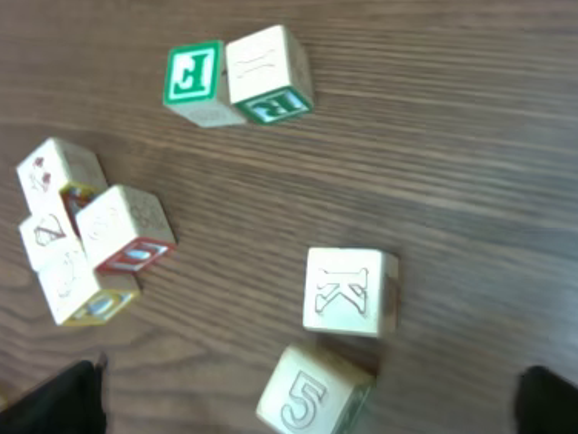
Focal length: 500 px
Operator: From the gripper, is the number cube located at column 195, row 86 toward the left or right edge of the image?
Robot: left
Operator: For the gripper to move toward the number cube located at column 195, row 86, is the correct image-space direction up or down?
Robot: up
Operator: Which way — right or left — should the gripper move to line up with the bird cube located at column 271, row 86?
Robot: left
